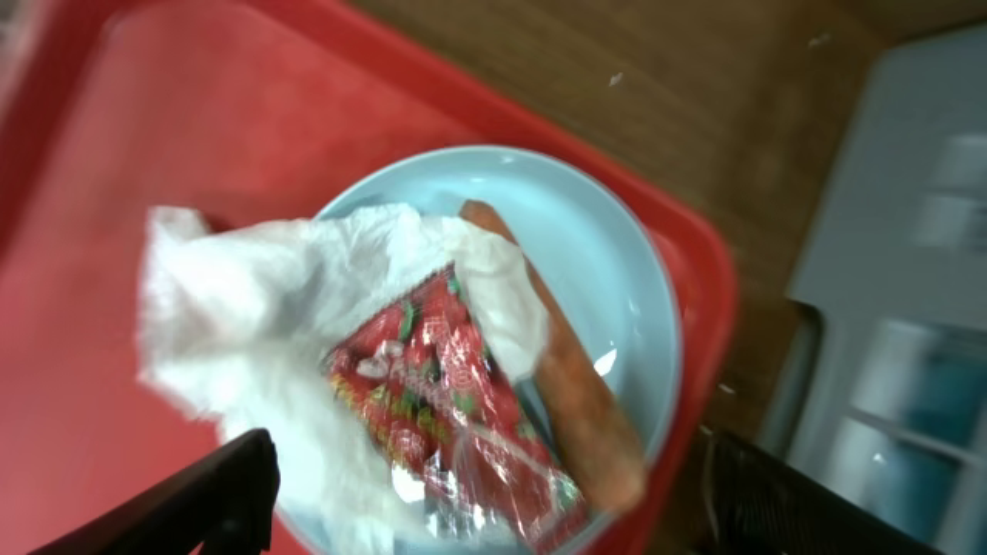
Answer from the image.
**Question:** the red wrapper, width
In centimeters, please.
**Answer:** 5.1 centimetres

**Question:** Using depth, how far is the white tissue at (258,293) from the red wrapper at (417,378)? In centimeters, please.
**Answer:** 6.0 centimetres

